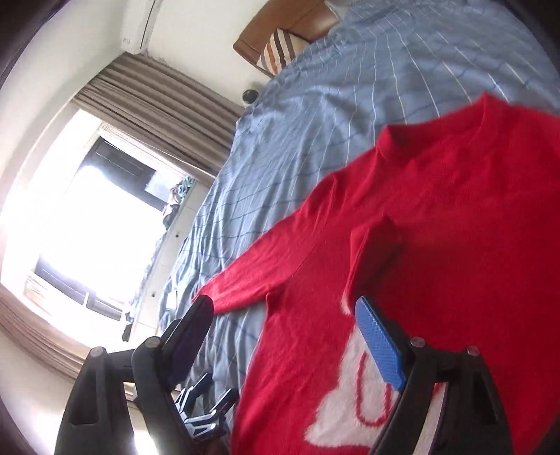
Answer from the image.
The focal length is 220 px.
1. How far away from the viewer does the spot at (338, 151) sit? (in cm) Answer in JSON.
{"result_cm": 29.3}
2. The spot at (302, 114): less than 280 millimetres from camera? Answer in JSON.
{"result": false}
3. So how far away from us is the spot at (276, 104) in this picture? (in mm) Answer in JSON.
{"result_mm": 835}
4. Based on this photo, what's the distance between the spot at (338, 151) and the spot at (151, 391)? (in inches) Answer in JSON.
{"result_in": 13.0}
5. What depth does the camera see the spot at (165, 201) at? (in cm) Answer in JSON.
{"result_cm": 257.9}
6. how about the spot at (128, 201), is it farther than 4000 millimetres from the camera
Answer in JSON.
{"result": false}
